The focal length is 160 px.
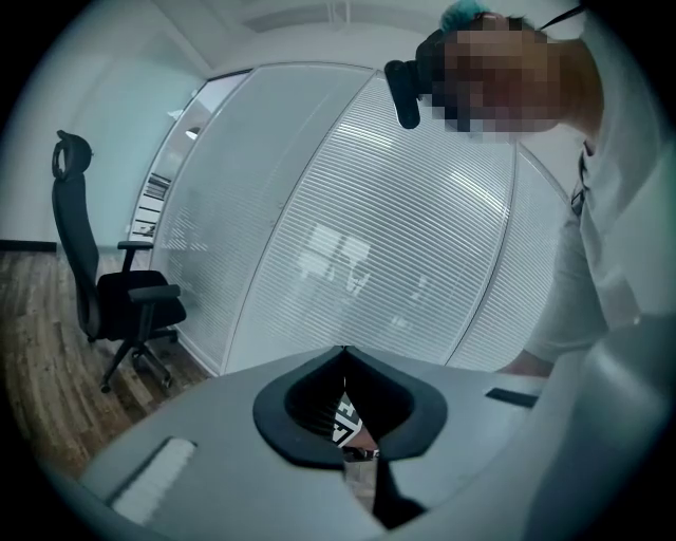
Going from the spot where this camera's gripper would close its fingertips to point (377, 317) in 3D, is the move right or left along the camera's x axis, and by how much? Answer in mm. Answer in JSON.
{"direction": "right", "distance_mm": 175}

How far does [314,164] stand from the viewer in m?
0.743

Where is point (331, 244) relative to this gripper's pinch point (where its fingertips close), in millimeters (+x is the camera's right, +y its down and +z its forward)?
(-45, -170, 635)

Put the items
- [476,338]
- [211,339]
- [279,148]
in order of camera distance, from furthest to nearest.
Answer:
1. [211,339]
2. [279,148]
3. [476,338]

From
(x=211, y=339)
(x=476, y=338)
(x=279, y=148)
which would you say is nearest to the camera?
(x=476, y=338)

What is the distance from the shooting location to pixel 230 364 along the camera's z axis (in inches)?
32.12

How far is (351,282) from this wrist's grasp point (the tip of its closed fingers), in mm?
630

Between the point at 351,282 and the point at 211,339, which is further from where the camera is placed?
the point at 211,339

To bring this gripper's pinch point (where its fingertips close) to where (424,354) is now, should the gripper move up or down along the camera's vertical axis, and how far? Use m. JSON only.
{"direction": "down", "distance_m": 0.384}

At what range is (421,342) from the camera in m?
0.703

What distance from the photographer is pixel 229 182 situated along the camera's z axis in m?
0.794

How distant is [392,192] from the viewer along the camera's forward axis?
2.325 ft

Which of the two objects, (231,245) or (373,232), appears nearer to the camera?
(373,232)

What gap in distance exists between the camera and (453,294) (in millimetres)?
685

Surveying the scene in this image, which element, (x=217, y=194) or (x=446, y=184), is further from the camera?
(x=217, y=194)

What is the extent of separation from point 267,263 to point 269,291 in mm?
143

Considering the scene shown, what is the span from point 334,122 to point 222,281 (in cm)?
113.3

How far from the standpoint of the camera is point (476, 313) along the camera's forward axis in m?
0.663

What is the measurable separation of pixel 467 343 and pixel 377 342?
19.77 inches

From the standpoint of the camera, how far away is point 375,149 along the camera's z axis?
27.93 inches

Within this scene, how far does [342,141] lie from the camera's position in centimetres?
72.5

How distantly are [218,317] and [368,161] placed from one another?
123.6 cm

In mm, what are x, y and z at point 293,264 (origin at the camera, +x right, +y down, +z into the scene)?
(-227, -22, 767)

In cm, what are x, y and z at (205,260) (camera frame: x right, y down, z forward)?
(-83.3, -5.5, 82.2)

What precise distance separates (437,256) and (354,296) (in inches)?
17.60

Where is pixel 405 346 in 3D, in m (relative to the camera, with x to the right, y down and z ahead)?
(0.328, 0.382, 0.713)

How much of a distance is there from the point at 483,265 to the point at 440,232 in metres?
0.302
